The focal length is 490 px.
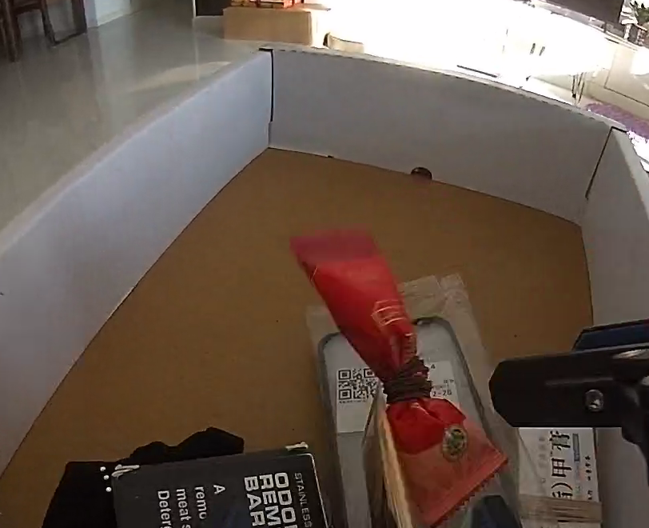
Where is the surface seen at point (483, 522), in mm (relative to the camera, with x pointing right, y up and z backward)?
(34, -54, -90)

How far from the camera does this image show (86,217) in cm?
25.1

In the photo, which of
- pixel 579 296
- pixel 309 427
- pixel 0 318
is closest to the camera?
pixel 0 318

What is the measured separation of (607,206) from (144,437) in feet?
1.15

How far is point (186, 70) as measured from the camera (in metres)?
2.38

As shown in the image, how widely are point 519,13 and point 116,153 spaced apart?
2.69m

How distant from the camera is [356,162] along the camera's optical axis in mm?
452

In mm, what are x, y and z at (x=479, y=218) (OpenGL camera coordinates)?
(126, 42, -395)

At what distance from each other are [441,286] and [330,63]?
234 mm

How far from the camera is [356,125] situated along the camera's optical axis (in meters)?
0.43

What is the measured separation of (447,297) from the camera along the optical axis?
10.78 inches

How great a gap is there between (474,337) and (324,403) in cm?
8.7

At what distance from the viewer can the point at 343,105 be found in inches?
16.70

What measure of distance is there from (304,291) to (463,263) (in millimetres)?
117

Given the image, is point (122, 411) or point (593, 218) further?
point (593, 218)

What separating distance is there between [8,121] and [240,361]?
2.65 meters

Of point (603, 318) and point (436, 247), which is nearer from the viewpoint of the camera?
point (603, 318)

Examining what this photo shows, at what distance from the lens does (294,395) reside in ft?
0.83

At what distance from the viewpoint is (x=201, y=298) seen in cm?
30.7

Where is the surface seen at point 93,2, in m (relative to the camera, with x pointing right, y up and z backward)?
(-1.939, 2.359, -3.474)

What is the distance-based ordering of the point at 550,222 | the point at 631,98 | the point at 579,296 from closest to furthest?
the point at 579,296
the point at 550,222
the point at 631,98

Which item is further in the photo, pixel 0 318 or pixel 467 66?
pixel 467 66

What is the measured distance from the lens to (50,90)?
8.030 feet
